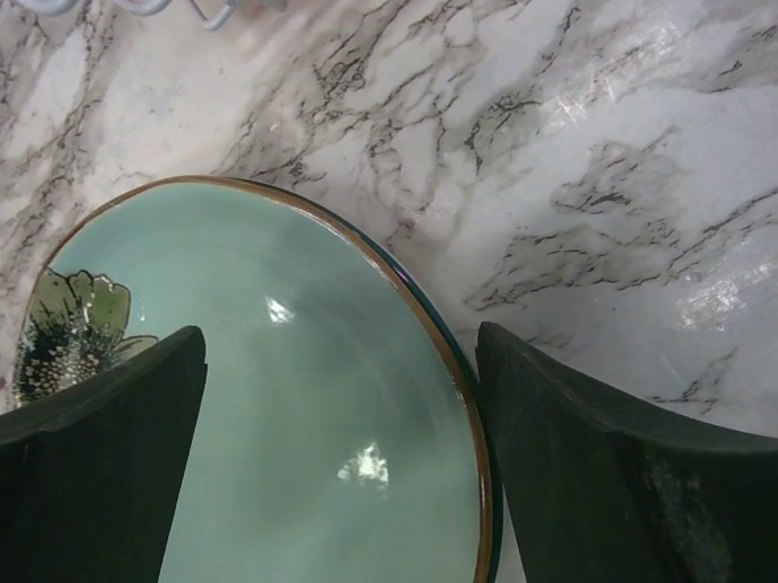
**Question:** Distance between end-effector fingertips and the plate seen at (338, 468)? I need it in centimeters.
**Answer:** 5.5

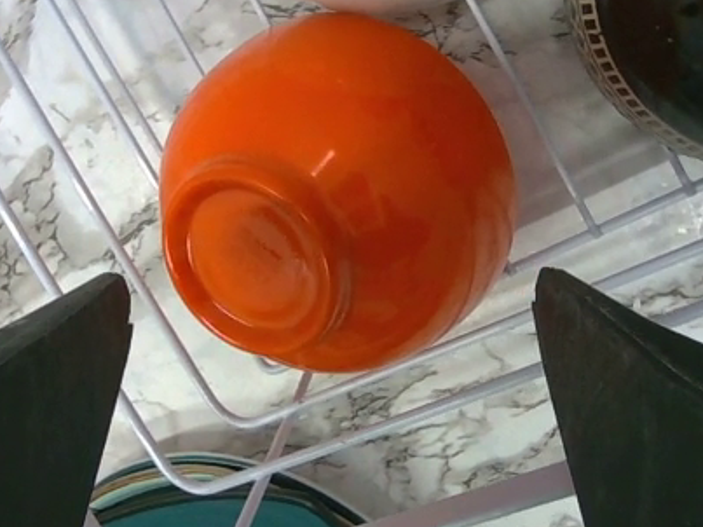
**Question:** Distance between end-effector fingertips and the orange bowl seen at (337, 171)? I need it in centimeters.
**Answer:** 3.0

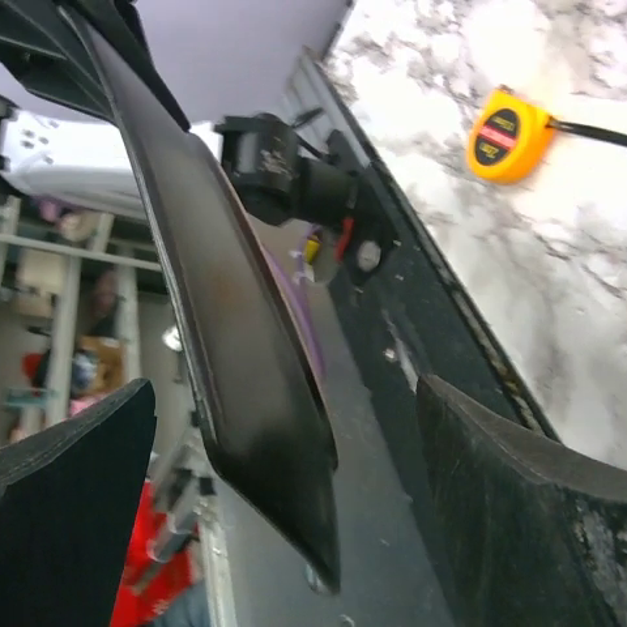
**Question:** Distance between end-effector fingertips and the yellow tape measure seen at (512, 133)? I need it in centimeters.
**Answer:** 28.1

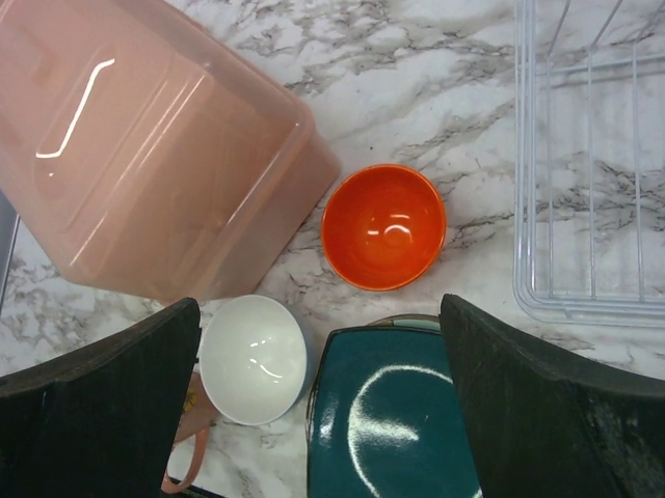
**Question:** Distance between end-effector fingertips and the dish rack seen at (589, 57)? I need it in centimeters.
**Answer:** 36.2

